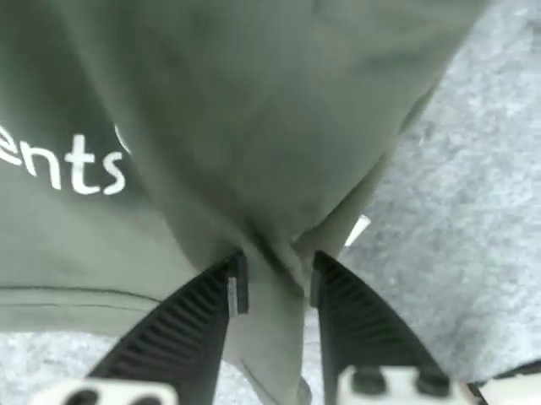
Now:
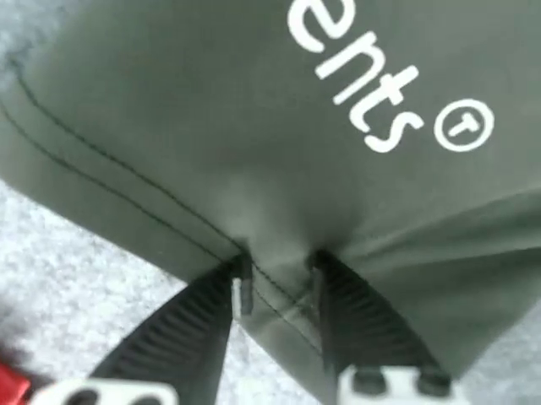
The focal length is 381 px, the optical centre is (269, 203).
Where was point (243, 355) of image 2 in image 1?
hidden
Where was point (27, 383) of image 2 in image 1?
out of view
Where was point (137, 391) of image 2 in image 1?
on the gripper
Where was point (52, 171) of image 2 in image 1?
out of view
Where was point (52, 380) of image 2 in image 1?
out of view
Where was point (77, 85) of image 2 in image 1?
out of view
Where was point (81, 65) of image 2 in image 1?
out of view
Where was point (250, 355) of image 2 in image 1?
hidden
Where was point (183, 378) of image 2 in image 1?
on the gripper
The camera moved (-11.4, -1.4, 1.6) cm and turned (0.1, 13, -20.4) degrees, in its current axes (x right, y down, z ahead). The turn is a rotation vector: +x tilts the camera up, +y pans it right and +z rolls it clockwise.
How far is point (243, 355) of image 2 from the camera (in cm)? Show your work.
Match in image 1: hidden, so can't triangulate
Depth by eye ≈ 14.6 cm
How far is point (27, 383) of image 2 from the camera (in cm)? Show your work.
Match in image 1: out of view, so can't triangulate
Depth by eye ≈ 13.0 cm
